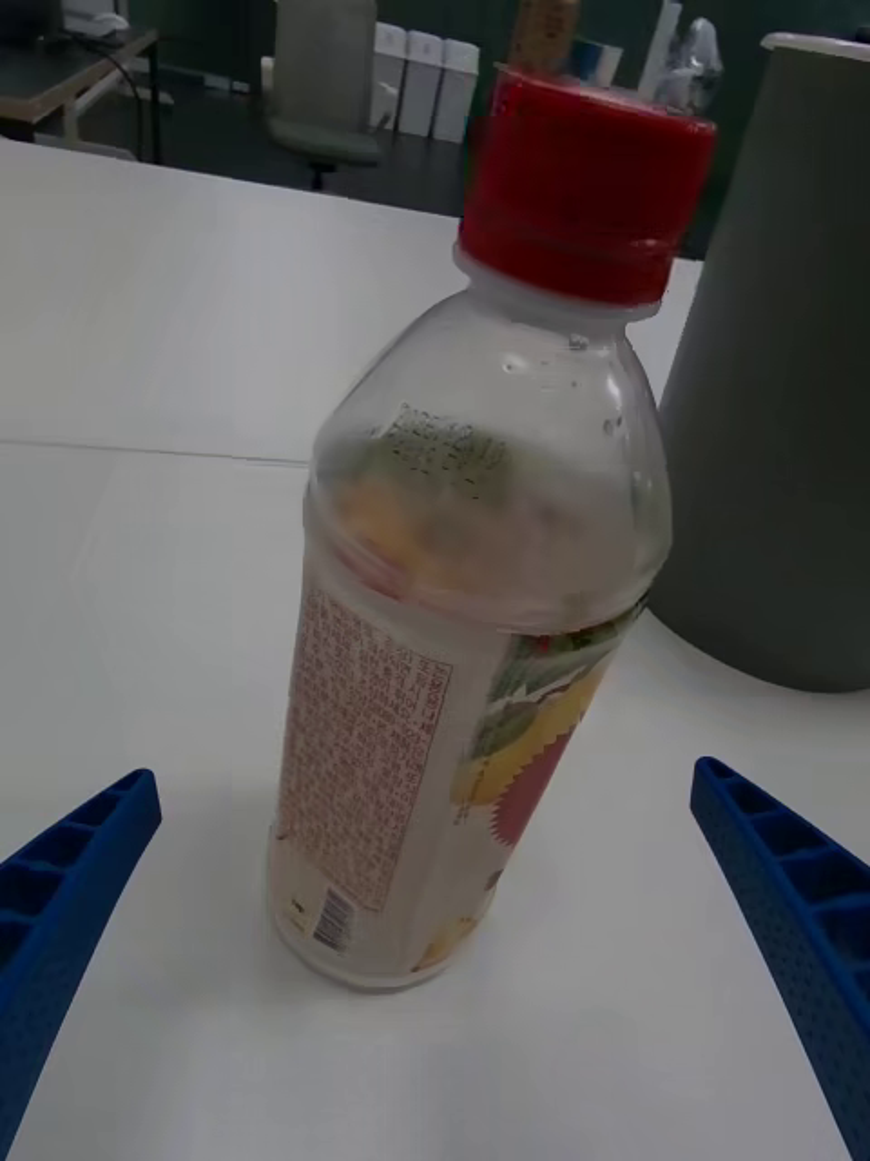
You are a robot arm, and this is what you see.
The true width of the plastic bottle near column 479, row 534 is 61 millimetres.
